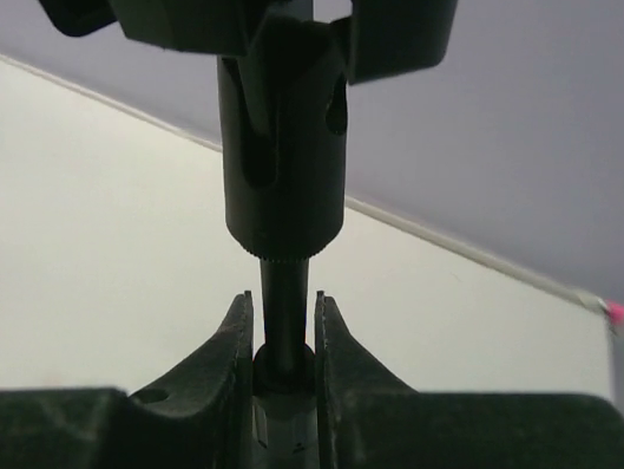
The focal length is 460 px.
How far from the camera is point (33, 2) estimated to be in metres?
0.579

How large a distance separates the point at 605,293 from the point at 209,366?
52.1cm

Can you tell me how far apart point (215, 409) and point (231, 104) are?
0.177 feet

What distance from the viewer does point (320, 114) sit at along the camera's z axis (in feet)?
0.283

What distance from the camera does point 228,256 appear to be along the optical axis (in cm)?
42.8

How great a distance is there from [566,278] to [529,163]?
14.1 cm

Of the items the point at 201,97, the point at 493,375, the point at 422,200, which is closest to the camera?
the point at 493,375

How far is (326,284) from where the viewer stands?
16.84 inches

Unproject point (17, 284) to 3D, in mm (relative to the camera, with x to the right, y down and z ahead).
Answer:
(-234, 39, 362)

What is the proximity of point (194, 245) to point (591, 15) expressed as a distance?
382 millimetres

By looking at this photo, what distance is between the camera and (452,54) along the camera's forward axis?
42.1cm

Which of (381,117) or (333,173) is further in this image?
(381,117)

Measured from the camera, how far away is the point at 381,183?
1.723 feet

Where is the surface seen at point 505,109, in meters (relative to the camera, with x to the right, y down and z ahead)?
(0.178, -0.115, 0.428)

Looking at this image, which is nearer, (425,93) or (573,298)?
(425,93)

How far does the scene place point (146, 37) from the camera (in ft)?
0.226

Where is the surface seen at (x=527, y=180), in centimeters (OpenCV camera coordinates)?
(21.3, -5.3, 45.7)

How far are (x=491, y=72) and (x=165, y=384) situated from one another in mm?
420

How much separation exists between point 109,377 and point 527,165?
41.0 centimetres

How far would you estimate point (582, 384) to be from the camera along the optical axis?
0.397m

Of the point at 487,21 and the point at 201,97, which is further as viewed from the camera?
the point at 201,97

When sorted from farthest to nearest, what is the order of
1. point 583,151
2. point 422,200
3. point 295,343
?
point 422,200
point 583,151
point 295,343

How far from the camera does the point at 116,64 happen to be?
22.89 inches
